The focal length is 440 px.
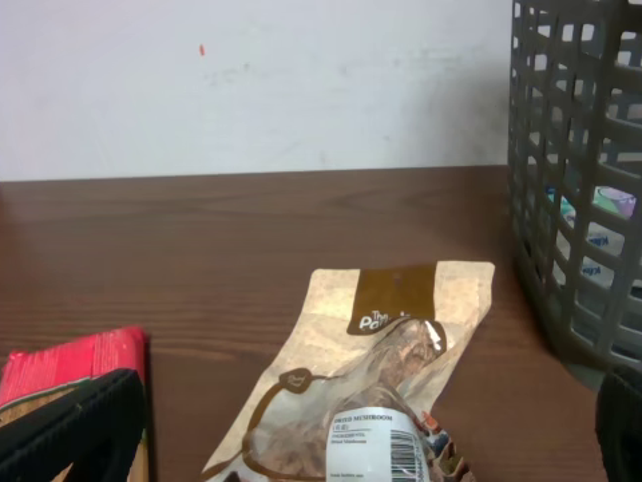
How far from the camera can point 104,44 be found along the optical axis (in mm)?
567

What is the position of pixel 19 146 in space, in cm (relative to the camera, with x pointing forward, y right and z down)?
(65.7, -43.8, -13.7)

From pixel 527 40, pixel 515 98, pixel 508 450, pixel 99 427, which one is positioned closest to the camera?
pixel 99 427

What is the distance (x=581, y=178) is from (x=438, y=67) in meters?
0.377

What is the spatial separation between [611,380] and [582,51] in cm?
18.3

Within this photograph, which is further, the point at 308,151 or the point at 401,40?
the point at 308,151

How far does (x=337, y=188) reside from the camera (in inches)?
22.66

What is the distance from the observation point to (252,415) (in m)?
0.283

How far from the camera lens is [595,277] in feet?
0.790

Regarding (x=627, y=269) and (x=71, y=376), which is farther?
(x=71, y=376)

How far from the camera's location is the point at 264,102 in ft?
1.921

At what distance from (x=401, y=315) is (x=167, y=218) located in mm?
332

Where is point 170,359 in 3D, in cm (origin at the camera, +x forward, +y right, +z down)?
(33.9, -11.4, 9.0)

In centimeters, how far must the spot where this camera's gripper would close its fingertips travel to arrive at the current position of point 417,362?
18.0

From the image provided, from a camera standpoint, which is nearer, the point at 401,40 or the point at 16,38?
the point at 401,40

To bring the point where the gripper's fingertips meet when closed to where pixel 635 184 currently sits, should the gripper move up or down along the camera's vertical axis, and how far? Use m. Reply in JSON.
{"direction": "up", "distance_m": 0.060}

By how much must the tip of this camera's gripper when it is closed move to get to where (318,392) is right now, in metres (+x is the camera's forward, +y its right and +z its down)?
(0.193, -0.006, 0.067)

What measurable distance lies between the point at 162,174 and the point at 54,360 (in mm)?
403

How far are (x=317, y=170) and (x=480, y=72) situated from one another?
253mm

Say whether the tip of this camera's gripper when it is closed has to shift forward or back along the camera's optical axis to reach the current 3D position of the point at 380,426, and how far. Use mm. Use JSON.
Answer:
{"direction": "forward", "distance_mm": 116}

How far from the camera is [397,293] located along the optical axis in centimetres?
35.2

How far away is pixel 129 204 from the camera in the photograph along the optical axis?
58.5 cm

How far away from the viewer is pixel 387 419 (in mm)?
213

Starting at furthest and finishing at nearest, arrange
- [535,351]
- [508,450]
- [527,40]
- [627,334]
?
[535,351] > [527,40] > [508,450] > [627,334]

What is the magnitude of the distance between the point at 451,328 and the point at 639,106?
0.172 metres

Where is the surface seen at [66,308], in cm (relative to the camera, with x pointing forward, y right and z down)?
(40.6, -23.0, 6.1)

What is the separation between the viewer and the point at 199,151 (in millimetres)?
633
